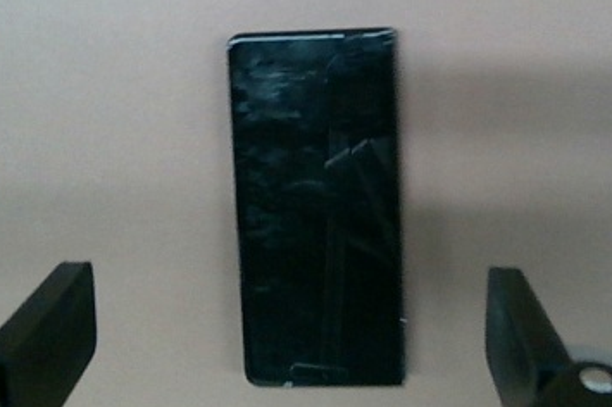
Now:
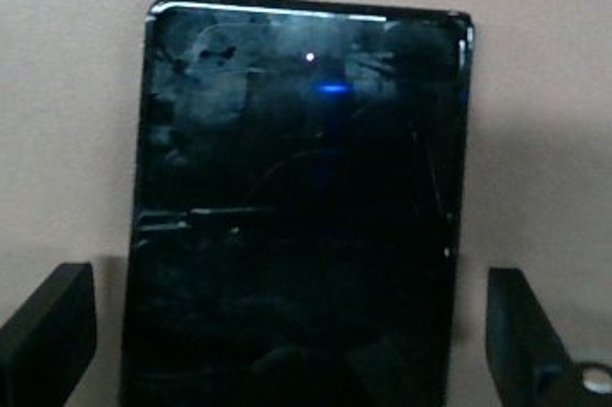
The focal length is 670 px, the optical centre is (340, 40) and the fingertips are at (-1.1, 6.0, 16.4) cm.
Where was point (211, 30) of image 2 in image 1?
[261, 51]
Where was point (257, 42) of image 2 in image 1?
[285, 54]
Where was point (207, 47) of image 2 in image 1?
[260, 59]
